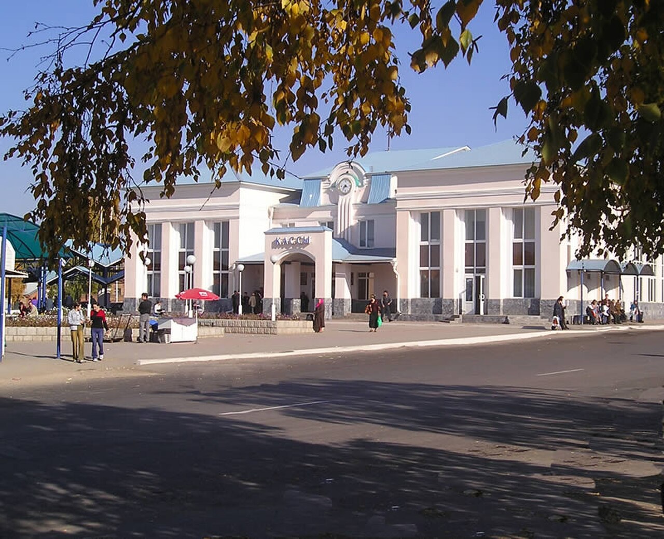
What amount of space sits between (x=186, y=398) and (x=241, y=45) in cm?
987

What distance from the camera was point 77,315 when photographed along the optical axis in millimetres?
22141

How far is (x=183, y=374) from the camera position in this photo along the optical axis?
19953 mm

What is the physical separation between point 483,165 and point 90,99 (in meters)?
45.1

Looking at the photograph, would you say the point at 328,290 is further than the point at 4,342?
Yes

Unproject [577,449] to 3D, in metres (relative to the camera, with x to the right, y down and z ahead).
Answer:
(3.00, 2.19, 10.37)

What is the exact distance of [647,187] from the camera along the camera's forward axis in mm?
8781

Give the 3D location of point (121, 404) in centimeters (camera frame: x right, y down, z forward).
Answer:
(-347, 223, 1403)

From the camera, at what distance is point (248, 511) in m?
7.12

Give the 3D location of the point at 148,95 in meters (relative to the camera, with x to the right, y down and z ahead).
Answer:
(-1.29, -1.22, 5.95)

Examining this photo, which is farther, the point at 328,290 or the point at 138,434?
the point at 328,290

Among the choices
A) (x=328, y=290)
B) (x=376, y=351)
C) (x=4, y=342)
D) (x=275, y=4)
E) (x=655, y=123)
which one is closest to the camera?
(x=655, y=123)

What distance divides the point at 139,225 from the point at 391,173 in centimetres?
4923

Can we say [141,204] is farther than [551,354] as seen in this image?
No

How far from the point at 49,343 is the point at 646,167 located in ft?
78.6

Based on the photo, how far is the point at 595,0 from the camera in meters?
3.40

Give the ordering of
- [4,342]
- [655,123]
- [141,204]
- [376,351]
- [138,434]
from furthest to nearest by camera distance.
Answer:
1. [376,351]
2. [4,342]
3. [138,434]
4. [141,204]
5. [655,123]

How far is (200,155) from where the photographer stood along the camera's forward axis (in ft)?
21.1

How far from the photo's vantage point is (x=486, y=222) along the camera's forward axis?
51062mm

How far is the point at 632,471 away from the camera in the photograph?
29.9ft

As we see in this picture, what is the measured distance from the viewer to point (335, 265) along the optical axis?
56156 millimetres

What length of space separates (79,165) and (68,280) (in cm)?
6620

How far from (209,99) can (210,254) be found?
182 ft
